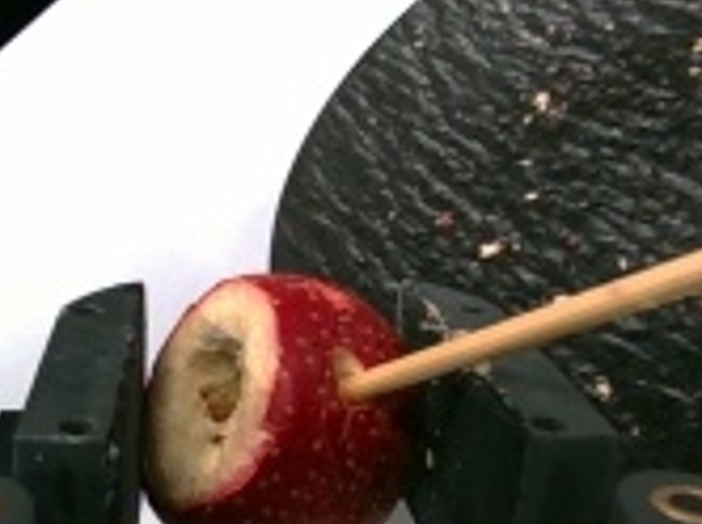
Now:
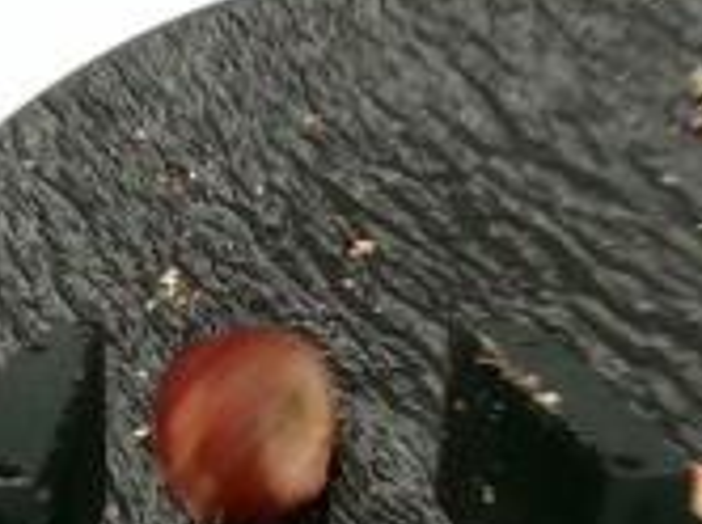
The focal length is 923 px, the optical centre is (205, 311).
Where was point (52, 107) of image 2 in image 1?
[432, 3]
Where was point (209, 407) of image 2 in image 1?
moved
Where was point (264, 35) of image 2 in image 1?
out of view
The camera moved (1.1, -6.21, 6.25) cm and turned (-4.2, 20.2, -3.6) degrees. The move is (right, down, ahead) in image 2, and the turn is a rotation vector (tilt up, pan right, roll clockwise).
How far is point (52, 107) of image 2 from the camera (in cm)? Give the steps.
Match in image 1: (432, 3)
Lens distortion: small
With the camera's turn undone = (432, 3) rotated by (4.2, -20.2, 3.6) degrees = (124, -60)
Shift in y = -60 - 107 = -167 px
Pixels from centre = -60 - 311 = -371 px
Depth = (focal length * move down - pixels from centre * move ahead) / shift = (923 * (-6.21) - (-371) * 6.25) / (-167) = (-5731.83 - (-2318.75)) / (-167) = -3413.08 / (-167) = 20.4 cm
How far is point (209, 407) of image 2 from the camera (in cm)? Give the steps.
Match in image 1: it moved, so can't triangulate
Estimated depth: about 14.0 cm
